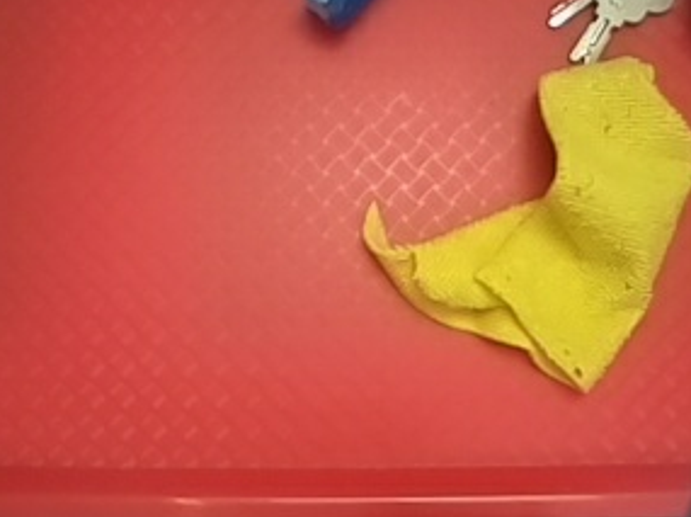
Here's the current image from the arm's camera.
How far is the yellow cloth near (568, 226) from me, looking through this camera in centimeters? Return JSON.
=> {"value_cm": 26.7}
How far is the spot at pixel (243, 207) from me, looking through this camera in centimeters? Return JSON.
=> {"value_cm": 30.1}
How far is the spot at pixel (270, 307) from me, looking through this camera in centimeters? Return JSON.
=> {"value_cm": 29.6}
